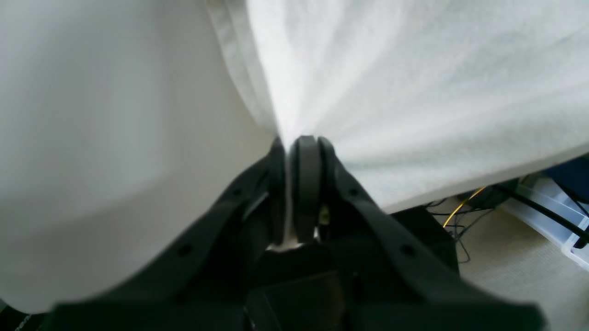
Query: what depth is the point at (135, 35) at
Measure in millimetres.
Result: 128 mm.
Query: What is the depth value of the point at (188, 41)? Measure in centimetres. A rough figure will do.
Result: 13 cm.
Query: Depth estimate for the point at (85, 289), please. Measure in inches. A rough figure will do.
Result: 8 in.
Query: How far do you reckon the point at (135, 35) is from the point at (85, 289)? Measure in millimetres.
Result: 202 mm.
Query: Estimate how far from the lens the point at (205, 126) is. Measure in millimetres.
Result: 142 mm.
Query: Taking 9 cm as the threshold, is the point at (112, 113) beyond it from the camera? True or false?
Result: True.
